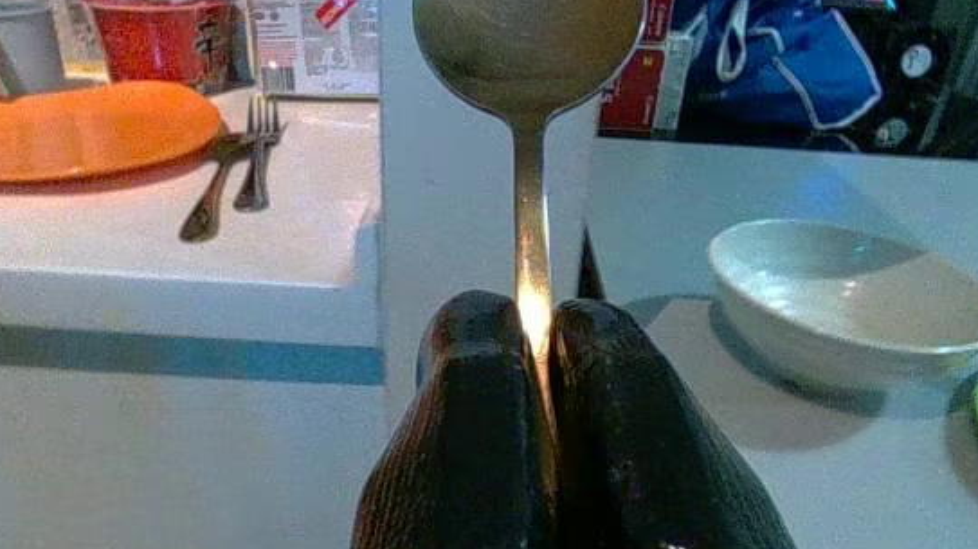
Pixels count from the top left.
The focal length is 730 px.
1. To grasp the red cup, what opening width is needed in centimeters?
6.4 centimeters
